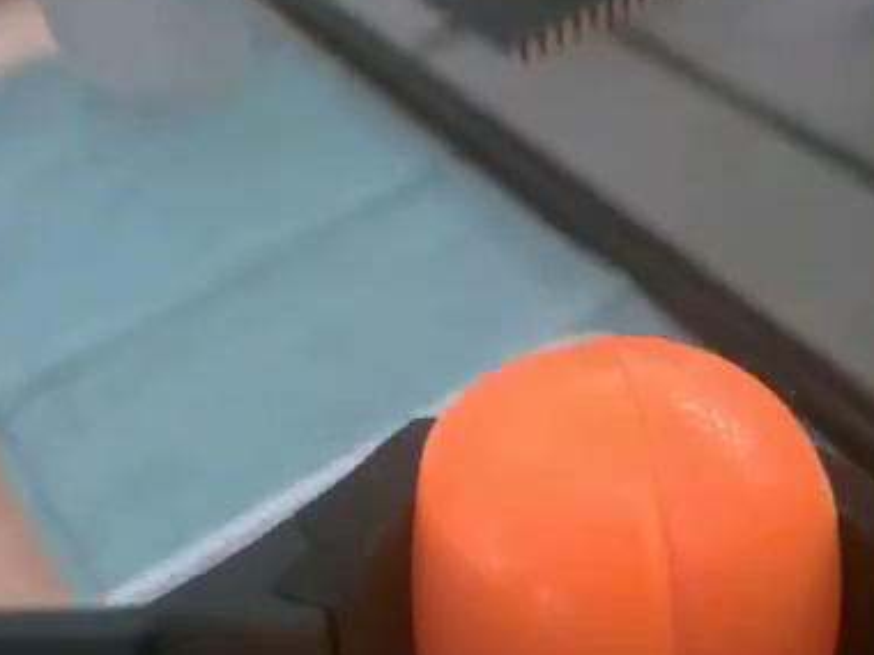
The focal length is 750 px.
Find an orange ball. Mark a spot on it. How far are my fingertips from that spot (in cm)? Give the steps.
Where the fingertips would meet: at (607, 466), depth ~ 10.9 cm
Orange ball: at (626, 543), depth ~ 7.4 cm
Ahead = object depth - fingertip depth = 7.4 - 10.9 = -3.5 cm
Right of the fingertips ~ -0.1 cm
Down from the fingertips ~ 0.2 cm
Distance = sqrt(ahead**2 + right**2 + down**2) = sqrt((-3.5)**2 + (-0.1)**2 + 0.2**2) = 3.5 cm
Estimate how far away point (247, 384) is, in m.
0.292
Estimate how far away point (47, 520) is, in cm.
25.8
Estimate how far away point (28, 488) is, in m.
0.265
